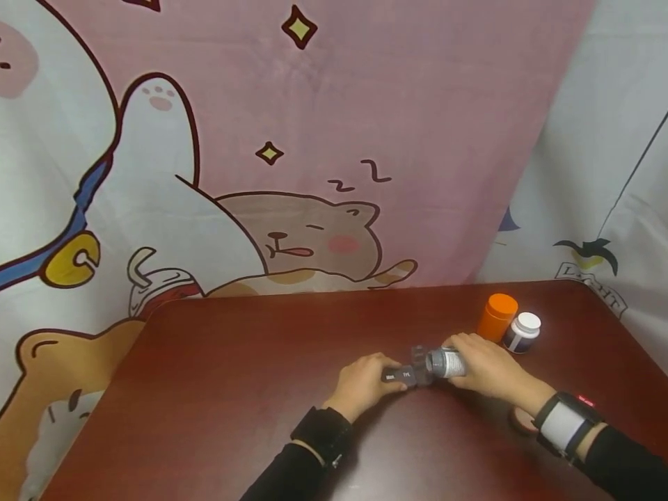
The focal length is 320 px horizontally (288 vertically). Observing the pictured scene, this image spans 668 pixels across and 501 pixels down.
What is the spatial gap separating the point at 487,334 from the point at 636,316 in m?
0.312

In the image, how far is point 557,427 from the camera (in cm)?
35.6

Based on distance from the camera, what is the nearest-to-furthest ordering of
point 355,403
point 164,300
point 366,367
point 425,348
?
point 355,403 < point 366,367 < point 425,348 < point 164,300

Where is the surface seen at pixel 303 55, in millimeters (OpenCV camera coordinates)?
(-37, -273, 417)

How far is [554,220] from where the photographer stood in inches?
23.98

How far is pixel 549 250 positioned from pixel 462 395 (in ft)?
1.327

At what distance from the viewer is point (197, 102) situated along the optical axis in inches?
18.09

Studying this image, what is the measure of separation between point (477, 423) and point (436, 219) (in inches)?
15.68

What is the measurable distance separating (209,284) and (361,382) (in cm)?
44.4

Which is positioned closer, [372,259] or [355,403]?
[355,403]

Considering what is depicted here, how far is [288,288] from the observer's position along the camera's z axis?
0.763 metres

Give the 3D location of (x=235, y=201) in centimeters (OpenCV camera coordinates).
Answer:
(-16.8, -9.4, 58.5)

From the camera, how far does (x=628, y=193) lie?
0.531 m

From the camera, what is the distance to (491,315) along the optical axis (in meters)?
0.569

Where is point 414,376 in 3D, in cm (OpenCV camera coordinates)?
(14.2, 24.5, 55.0)

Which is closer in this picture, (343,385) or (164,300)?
(343,385)

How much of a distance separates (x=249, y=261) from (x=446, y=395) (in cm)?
47.3

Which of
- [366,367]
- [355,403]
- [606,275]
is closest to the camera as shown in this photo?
[355,403]

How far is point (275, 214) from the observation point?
60.3 centimetres

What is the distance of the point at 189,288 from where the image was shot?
77.7 centimetres

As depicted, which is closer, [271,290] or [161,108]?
[161,108]

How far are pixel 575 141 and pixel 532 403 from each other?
0.461 m

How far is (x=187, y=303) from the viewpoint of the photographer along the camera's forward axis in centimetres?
78.6
